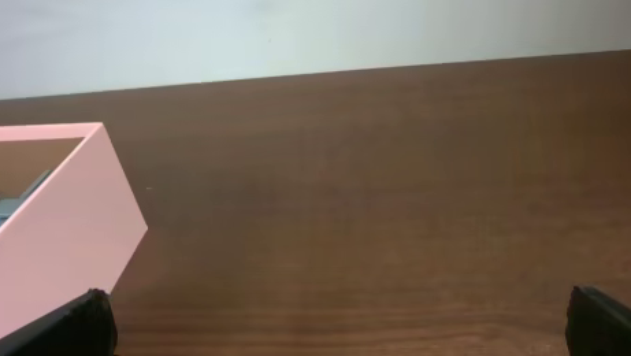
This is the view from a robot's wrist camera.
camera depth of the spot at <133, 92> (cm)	62.0
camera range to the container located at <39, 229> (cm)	25.8
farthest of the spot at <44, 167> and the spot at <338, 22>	spot at <338, 22>
